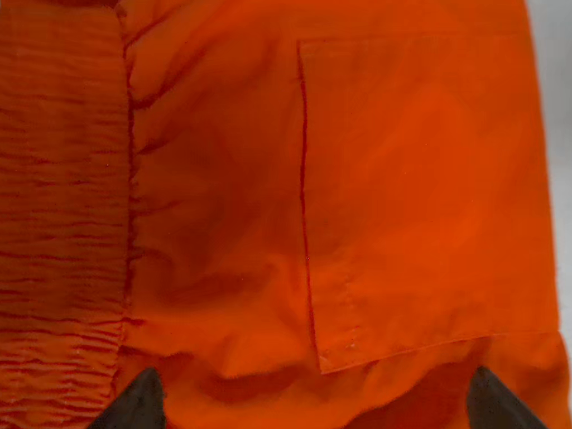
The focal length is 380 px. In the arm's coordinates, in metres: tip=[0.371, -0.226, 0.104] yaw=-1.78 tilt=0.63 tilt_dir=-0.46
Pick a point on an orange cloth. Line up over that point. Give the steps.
Orange cloth: pixel (238, 195)
Going straight down, the gripper lands at: (277, 316)
Gap right in the image ≈ -0.019 m
Gap up in the image ≈ 0.050 m
Image right, in the arm's axes = (cos(yaw), sin(yaw)) = (cos(-1.78), sin(-1.78)) = (-0.208, -0.978)
Image up, in the arm's axes = (-sin(yaw), cos(yaw)) = (0.978, -0.208)
Move = gap right × image right + gap up × image up = -0.019 × (-0.208, -0.978) + 0.050 × (0.978, -0.208) = (0.053, 0.008) m
Goal = tip + move = (0.371, -0.226) + (0.053, 0.008) = (0.424, -0.218) m
Length of the move = √(0.053² + 0.008²) = 0.054 m
Lined up to begin with (within 0.02 m)? 0.054 ≥ 0.02, so no
